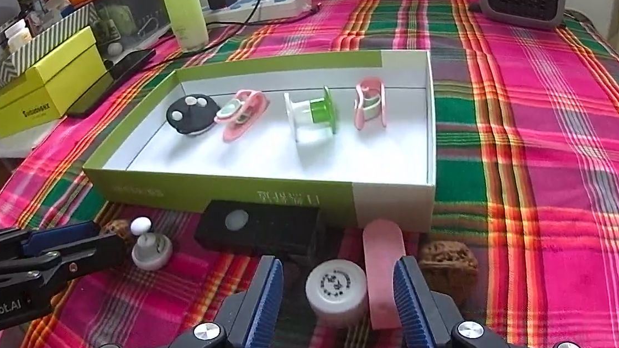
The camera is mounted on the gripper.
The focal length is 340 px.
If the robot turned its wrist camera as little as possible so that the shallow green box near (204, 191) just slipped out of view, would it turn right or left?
Right.

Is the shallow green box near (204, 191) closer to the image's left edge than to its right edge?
Yes.

